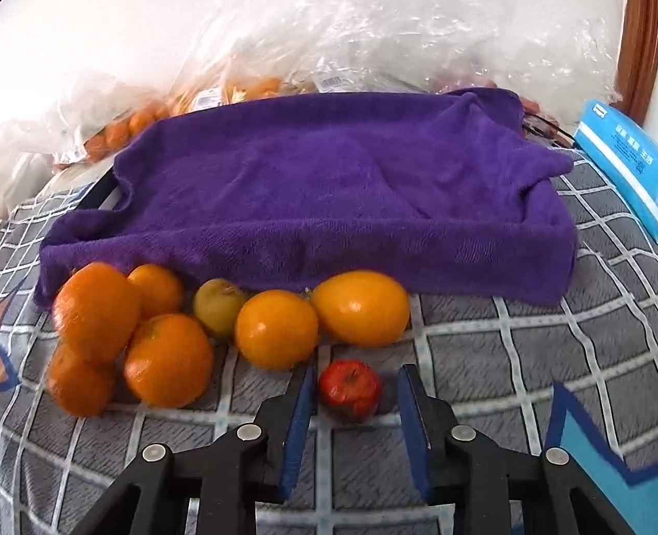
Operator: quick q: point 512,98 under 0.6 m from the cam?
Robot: Yes.
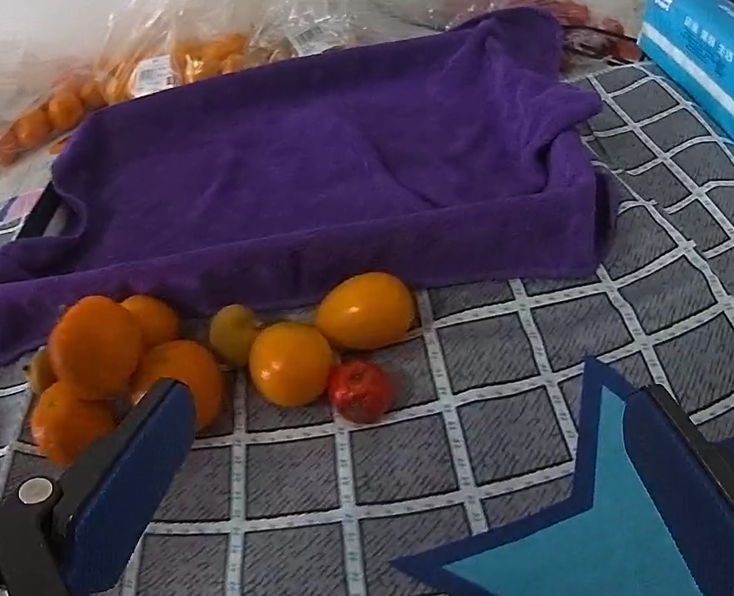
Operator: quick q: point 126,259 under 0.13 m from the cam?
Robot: No.
